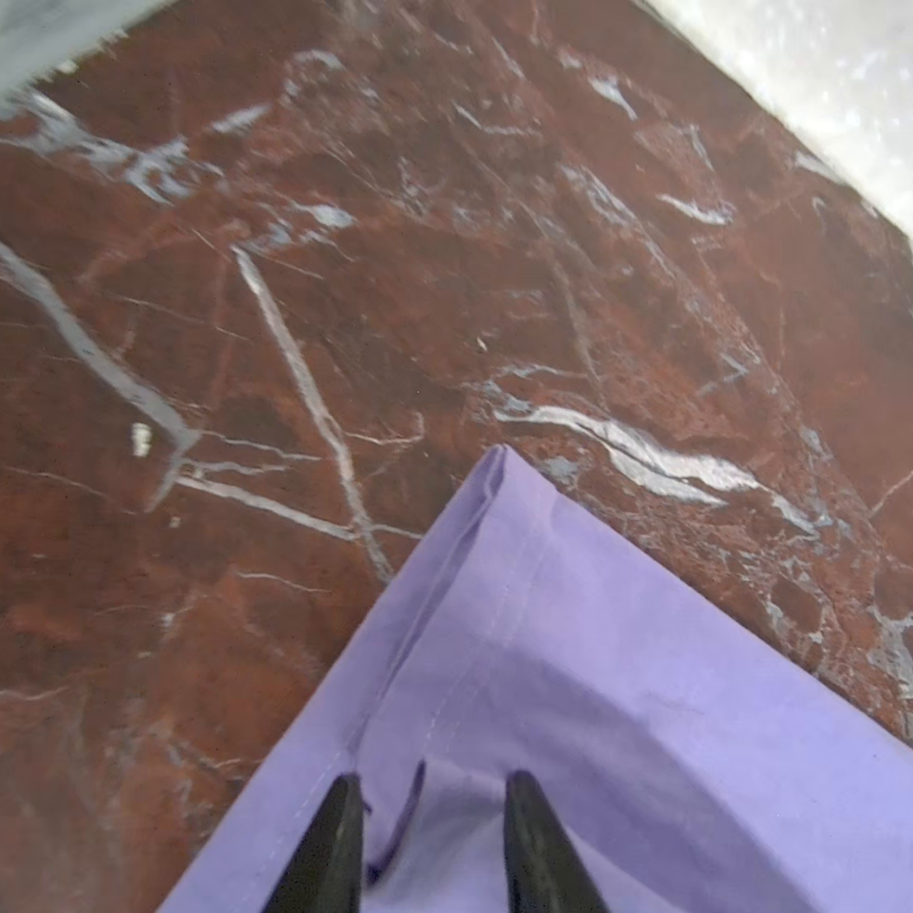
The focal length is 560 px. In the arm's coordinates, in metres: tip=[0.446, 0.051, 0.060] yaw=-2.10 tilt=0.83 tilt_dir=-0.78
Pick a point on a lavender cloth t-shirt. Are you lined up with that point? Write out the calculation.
Lavender cloth t-shirt: at (792, 856)
Going straight down, the gripper lands at: (376, 777)
Error right in the image ~ 0.123 m
Error up in the image ~ -0.023 m
Image right, in the arm's axes = (cos(yaw), sin(yaw)) = (cos(-2.10), sin(-2.10)) = (-0.505, -0.863)
Image up, in the arm's axes = (-sin(yaw), cos(yaw)) = (0.863, -0.505)
Move = error right * image right + error up * image up = 0.123 * (-0.505, -0.863) + (-0.023) * (0.863, -0.505) = (-0.082, -0.095) m
New position = tip + move = (0.446, 0.051) + (-0.082, -0.095) = (0.364, -0.044) m
Distance to move = sqrt((-0.082)**2 + (-0.095)**2) = 0.125 m
Lined up (within 0.02 m)? 0.125 >= 0.02, so no
